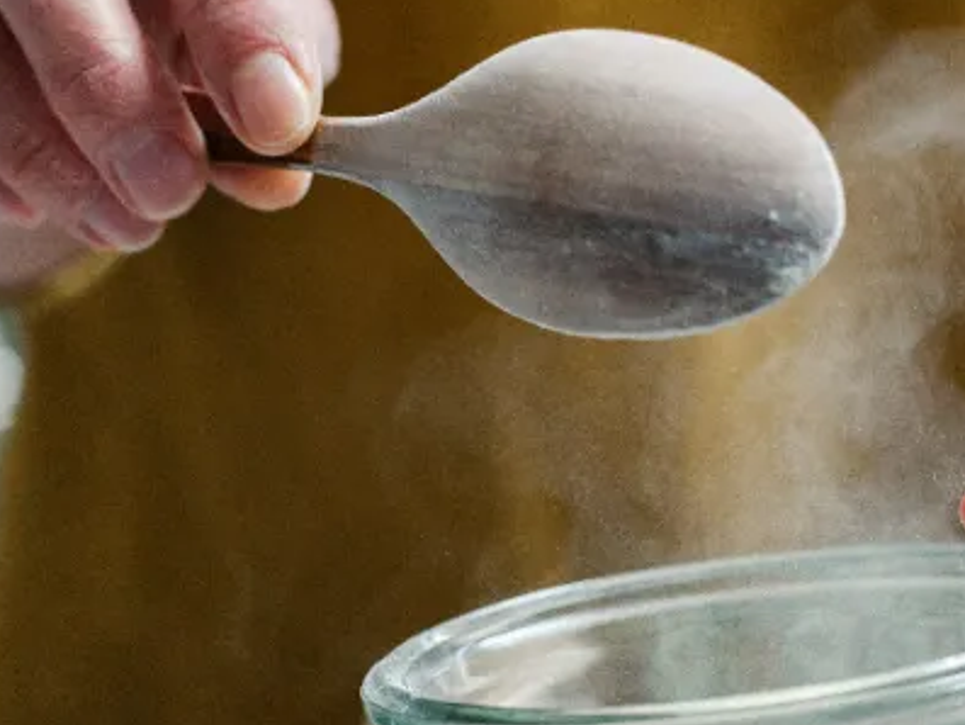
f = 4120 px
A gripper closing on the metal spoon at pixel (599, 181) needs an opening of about 4 centimeters.
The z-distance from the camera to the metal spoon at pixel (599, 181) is 60 centimeters.
